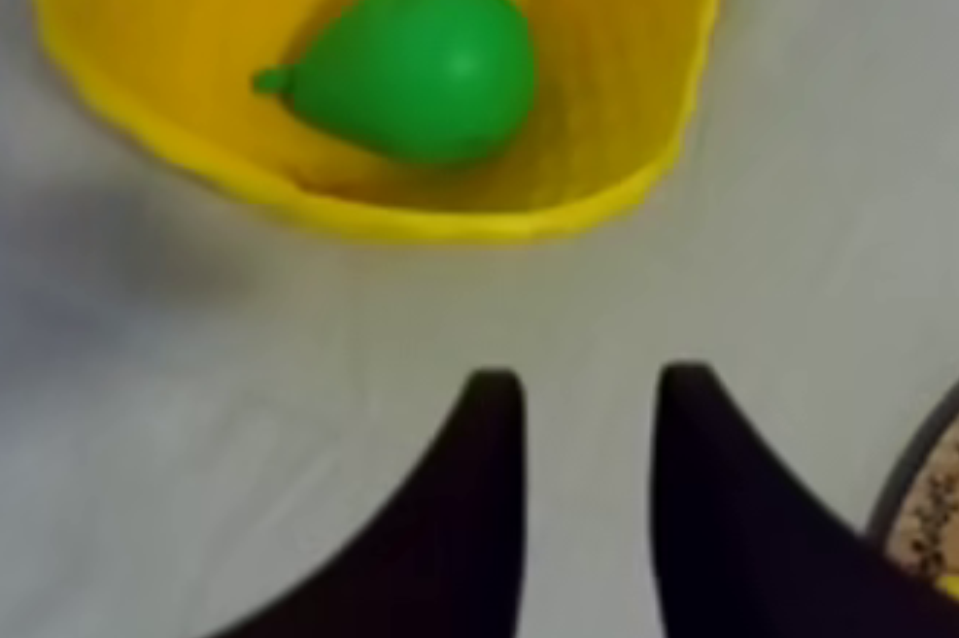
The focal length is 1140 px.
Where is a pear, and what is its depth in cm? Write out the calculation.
Location: (415, 77)
Opposite edges: (347, 138), (514, 6)
Size in the image = sqrt((514 - 347)**2 + (138 - 6)**2) = 213 px
Physical size ~ 7.1 cm
Distance from the camera = focal length * physical size / size in the image = 1140 * 7.1 / 213 = 38.0 cm
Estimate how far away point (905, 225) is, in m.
0.465
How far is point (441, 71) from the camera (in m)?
0.357
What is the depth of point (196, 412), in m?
0.386
